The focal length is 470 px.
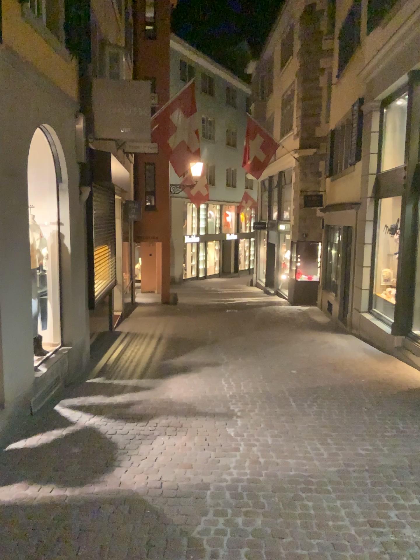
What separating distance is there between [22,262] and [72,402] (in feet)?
5.19

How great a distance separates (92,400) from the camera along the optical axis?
16.1ft

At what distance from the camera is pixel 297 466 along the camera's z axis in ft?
11.7

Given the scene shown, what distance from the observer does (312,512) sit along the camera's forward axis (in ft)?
9.61

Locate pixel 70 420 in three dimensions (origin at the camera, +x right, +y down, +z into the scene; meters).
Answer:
(-1.30, 1.37, 4.37)

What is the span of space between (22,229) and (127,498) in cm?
248

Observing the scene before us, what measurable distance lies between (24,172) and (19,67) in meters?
1.00

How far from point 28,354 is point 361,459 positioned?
302cm

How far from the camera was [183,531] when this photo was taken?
267 cm

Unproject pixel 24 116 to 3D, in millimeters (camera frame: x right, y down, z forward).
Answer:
(-1701, -1451, 4289)

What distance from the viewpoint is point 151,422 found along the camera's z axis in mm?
4375

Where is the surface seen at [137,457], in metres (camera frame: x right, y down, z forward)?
(-0.55, 1.42, 3.62)

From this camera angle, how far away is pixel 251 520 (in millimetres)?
2803

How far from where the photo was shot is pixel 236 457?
3682 mm

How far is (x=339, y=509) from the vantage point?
2.96m

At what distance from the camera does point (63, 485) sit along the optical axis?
3141 mm
